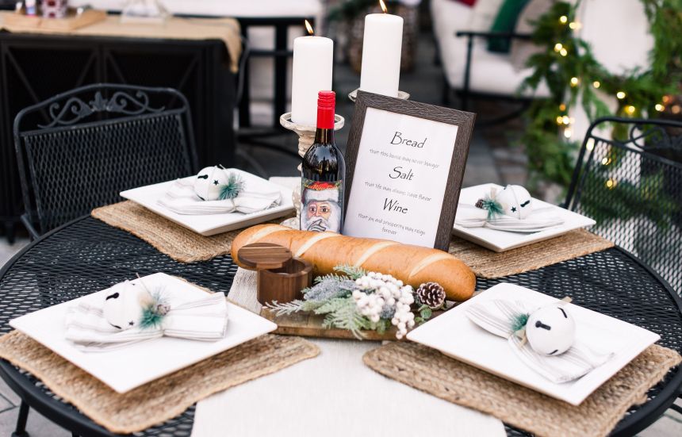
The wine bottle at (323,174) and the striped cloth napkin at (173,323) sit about 0.39 m from each other.
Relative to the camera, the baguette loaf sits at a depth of 1.84 m.
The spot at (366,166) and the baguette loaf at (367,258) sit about 0.22 m from each other.
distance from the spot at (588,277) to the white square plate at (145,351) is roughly 0.79 m
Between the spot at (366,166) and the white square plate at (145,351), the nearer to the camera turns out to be the white square plate at (145,351).
